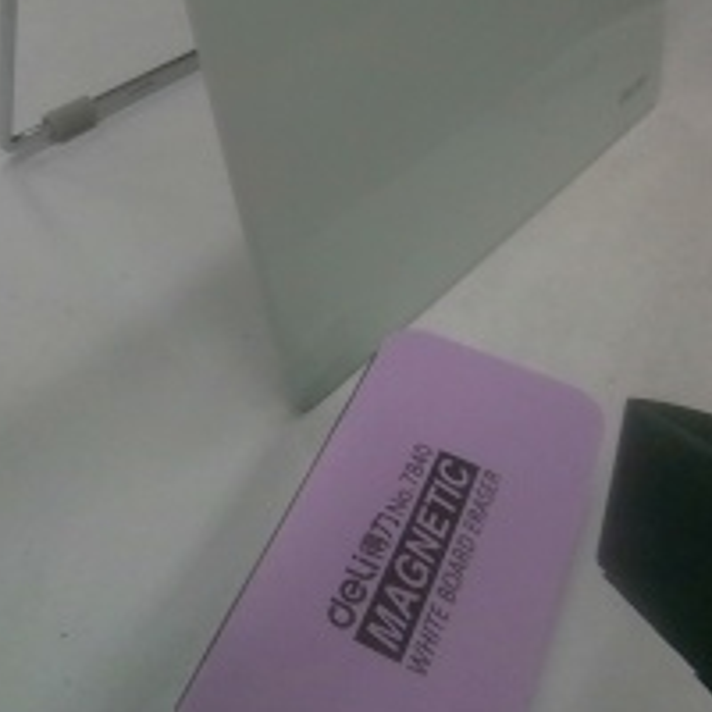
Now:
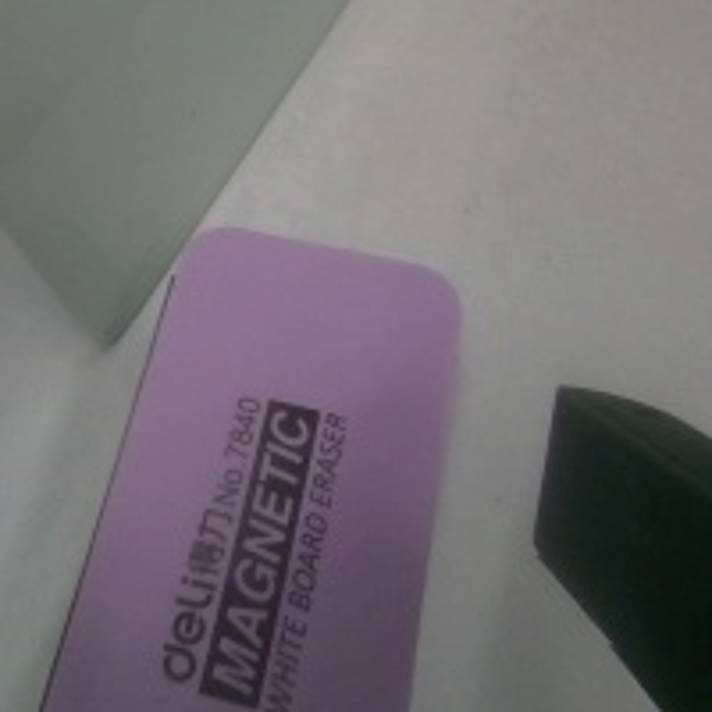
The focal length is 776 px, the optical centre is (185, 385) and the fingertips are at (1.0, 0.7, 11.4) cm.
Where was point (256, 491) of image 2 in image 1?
[421, 509]
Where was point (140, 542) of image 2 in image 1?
[322, 525]
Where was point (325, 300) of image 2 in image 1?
[494, 393]
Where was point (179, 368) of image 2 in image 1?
[371, 414]
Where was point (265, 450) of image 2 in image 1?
[432, 483]
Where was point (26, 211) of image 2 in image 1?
[280, 281]
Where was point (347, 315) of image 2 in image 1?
[510, 406]
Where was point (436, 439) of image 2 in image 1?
[575, 509]
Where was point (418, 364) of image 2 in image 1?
[566, 453]
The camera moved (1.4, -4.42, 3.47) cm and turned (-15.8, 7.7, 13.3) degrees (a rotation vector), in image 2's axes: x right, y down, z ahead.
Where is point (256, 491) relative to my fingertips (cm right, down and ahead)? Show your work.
Match in image 1: (421, 509)
Lens distortion: small
With the camera's turn undone = (421, 509) rotated by (15.8, -7.7, -13.3) degrees = (309, 250)
Disparity in y = 250 - 491 = -241 px
Pixels from centre = 250 - 385 = -135 px
Depth = (focal length * move down - pixels from centre * move ahead) / disparity = (776 * (-4.42) - (-135) * 3.47) / (-241) = (-3429.92 - (-468.45)) / (-241) = -2961.47 / (-241) = 12.3 cm
Right of the camera = (x - centre x) * depth / focal length = (256 - 185) * 12.3 / 776 = 1.1 cm
Down from the camera = (y - centre y) * depth / focal length = (491 - 385) * 12.3 / 776 = 1.7 cm
Offset = (right, down, depth) - fingertips = (1.1, 1.7, 12.3) - (1.0, 0.7, 11.4) = (0.1, 1.0, 0.9) cm
If I closed now, would that point be between the fingertips? maybe
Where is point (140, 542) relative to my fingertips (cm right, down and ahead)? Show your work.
Match in image 1: (322, 525)
Lens distortion: small
With the camera's turn undone = (322, 525) rotated by (15.8, -7.7, -13.3) degrees = (219, 288)
Disparity in y = 288 - 542 = -254 px
Pixels from centre = 288 - 385 = -97 px
Depth = (focal length * move down - pixels from centre * move ahead) / disparity = (776 * (-4.42) - (-97) * 3.47) / (-254) = (-3429.92 - (-336.59)) / (-254) = -3093.33 / (-254) = 12.2 cm
Right of the camera = (x - centre x) * depth / focal length = (140 - 185) * 12.2 / 776 = -0.7 cm
Down from the camera = (y - centre y) * depth / focal length = (542 - 385) * 12.2 / 776 = 2.5 cm
Offset = (right, down, depth) - fingertips = (-0.7, 2.5, 12.2) - (1.0, 0.7, 11.4) = (-1.7, 1.8, 0.8) cm
If I closed now, would that point be between the fingertips? no
